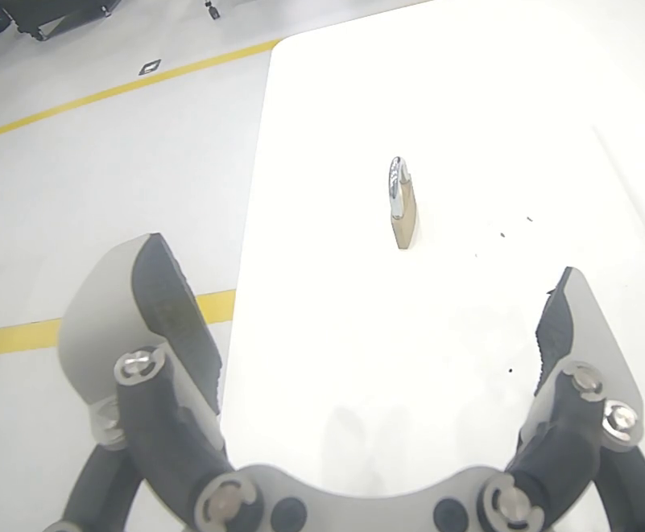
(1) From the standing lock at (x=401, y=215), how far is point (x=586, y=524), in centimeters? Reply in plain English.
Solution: A straight line from the standing lock at (x=401, y=215) to point (x=586, y=524) would be 19.1 cm long.
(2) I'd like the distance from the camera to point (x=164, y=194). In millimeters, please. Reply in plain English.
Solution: The camera sees point (x=164, y=194) at a depth of 1578 mm.
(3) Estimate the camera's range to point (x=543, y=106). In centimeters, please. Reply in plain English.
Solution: In camera coordinates, point (x=543, y=106) has a depth of 30.7 cm.
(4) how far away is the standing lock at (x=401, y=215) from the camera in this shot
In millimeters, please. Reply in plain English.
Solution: The range from the camera to the standing lock at (x=401, y=215) is 255 mm.
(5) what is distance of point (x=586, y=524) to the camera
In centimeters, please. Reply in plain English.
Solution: Seen from the camera, point (x=586, y=524) lies at a depth of 15.3 cm.
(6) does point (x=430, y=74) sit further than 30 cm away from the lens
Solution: Yep
